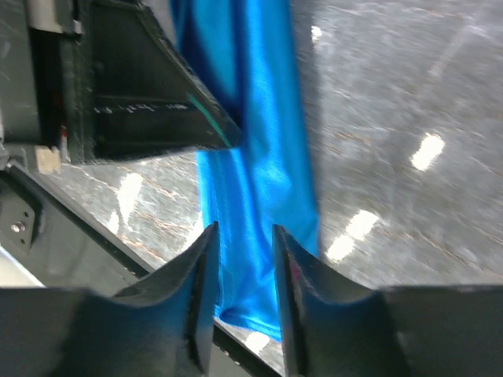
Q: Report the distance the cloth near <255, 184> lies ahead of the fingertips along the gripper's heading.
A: Approximately 42 mm.
